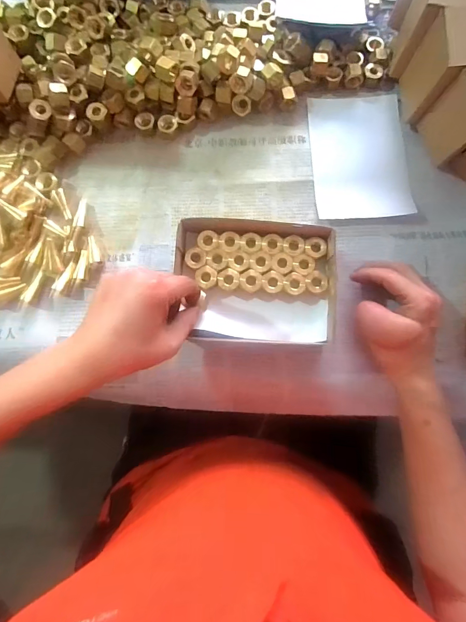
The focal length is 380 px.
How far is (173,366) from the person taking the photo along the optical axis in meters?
0.407

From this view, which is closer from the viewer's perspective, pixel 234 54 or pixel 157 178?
pixel 234 54

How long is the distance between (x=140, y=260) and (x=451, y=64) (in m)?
0.356

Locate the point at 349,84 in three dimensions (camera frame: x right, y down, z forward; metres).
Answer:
(0.140, -0.273, 0.424)

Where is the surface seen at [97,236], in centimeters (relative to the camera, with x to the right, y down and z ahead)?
(-15.0, -8.4, 42.3)

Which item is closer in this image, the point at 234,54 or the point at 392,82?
the point at 234,54

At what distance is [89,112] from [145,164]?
7.8 centimetres

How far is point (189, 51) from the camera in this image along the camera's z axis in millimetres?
409

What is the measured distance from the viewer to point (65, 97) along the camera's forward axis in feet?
1.290

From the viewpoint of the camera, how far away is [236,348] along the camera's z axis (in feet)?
1.307

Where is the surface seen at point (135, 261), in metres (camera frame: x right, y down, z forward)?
(-0.108, -0.057, 0.425)

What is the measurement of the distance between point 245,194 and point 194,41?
195 mm

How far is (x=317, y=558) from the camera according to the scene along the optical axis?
0.281m

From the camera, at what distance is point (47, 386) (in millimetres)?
294

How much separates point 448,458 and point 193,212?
356 mm

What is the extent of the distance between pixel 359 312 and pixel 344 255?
0.079 m

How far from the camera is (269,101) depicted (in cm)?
42.6

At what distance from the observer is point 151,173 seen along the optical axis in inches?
17.10

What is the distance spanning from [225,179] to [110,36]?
0.207 m

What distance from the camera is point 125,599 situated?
0.243 meters
